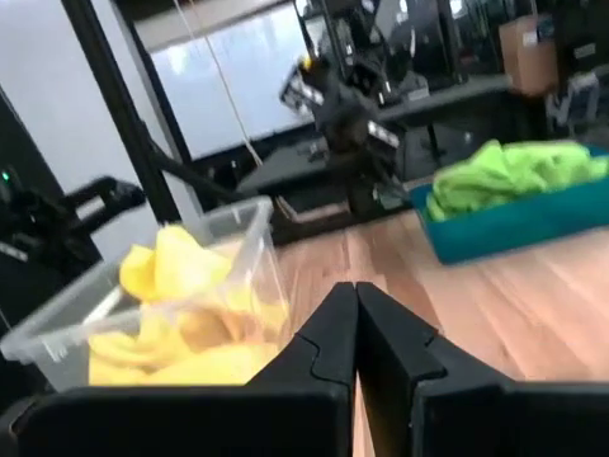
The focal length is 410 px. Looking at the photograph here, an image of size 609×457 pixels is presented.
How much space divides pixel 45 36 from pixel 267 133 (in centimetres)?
164.0

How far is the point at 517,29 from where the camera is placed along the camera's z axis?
236.9 cm

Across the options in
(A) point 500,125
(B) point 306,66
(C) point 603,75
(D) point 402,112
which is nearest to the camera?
(B) point 306,66

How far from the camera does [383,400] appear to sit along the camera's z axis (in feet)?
0.254

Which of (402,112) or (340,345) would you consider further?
(402,112)

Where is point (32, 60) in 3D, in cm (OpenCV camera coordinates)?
(-175.8, -108.6, 272.0)

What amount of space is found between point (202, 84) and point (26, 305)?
6.772 feet

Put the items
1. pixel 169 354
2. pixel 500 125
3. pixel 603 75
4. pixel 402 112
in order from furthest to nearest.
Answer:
pixel 500 125 → pixel 603 75 → pixel 402 112 → pixel 169 354

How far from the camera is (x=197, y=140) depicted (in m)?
3.561

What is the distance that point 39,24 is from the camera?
2709 mm

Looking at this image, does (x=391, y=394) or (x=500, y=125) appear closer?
(x=391, y=394)

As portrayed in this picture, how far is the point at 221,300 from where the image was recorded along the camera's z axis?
0.279 meters

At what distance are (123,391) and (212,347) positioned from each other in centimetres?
32.3

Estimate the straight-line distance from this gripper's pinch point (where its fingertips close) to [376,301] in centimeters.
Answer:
1.8

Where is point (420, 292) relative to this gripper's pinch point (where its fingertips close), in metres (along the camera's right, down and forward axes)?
(0.123, 0.057, 0.377)

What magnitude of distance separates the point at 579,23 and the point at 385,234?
228.0 cm

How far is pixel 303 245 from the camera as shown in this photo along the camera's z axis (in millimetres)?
770

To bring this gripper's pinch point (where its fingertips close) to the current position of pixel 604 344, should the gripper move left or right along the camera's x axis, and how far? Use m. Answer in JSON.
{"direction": "right", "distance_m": 0.227}

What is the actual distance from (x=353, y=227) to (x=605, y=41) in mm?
2275

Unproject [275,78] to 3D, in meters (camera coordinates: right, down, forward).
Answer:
(-0.227, -1.212, 3.347)

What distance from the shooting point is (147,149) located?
2.547ft

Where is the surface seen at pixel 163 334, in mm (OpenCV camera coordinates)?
(-113, 85, 334)

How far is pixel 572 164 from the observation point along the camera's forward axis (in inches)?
19.74

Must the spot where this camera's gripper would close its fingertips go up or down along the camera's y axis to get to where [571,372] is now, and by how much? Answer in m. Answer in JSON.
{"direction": "down", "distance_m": 0.092}

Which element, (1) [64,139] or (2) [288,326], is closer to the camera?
(2) [288,326]

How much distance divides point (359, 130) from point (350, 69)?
0.315ft

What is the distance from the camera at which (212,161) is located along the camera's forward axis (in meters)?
3.619
